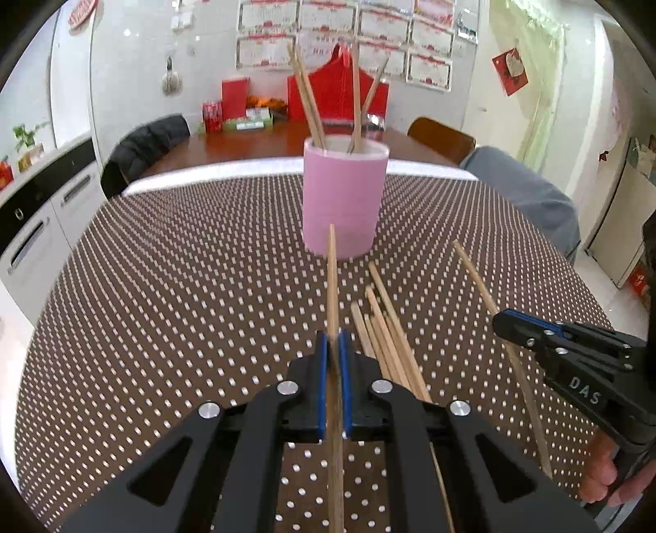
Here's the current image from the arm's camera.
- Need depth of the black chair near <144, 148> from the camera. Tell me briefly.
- 0.545 m from the camera.
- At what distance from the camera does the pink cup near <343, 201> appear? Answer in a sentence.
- It's roughly 0.219 m from the lens.
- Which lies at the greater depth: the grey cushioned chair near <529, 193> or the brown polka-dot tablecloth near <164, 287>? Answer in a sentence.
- I'd go with the grey cushioned chair.
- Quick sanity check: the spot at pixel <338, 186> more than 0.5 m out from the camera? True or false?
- false
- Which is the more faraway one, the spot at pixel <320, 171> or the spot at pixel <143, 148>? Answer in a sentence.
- The spot at pixel <143, 148> is farther.
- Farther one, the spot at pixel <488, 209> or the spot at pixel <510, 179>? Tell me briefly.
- the spot at pixel <510, 179>
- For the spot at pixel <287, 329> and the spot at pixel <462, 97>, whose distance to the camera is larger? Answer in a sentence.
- The spot at pixel <462, 97> is further.
